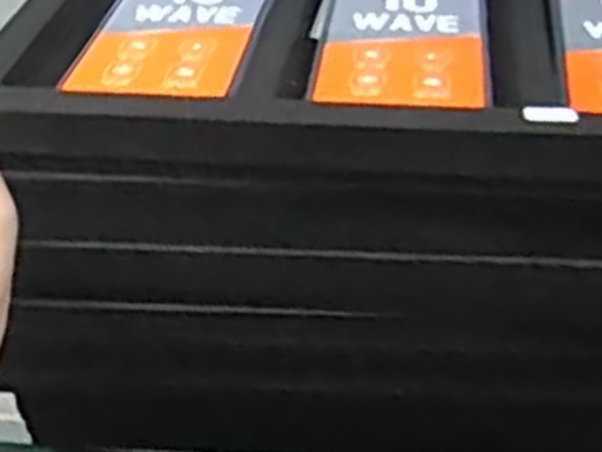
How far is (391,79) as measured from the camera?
1.472ft

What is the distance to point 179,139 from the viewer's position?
0.406m

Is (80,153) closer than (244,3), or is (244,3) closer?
(80,153)

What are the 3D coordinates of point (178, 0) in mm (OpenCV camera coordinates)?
(-62, -114, 517)

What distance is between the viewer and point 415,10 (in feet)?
1.660

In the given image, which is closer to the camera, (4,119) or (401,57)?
(4,119)

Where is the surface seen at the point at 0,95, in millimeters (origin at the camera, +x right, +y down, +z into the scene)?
(-122, -53, 415)

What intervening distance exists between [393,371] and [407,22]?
17.0 centimetres

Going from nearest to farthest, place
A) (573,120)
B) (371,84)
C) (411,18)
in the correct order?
(573,120) → (371,84) → (411,18)

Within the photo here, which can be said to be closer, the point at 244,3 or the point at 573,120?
the point at 573,120

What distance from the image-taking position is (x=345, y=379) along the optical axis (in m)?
0.475

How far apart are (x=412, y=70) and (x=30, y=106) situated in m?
0.166

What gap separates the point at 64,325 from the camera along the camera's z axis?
18.18 inches

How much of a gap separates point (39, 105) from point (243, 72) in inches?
3.54

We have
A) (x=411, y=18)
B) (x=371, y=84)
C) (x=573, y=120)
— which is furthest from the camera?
(x=411, y=18)

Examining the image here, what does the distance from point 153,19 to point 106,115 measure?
11.2 centimetres

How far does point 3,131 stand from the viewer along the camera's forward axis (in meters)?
0.413

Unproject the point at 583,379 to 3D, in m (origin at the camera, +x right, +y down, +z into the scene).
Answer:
(0.132, 0.072, 0.467)

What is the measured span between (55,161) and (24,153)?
0.51 inches

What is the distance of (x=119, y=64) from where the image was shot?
46.0 centimetres

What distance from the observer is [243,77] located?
44.0 centimetres

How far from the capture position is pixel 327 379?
0.476 m

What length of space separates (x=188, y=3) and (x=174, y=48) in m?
0.050
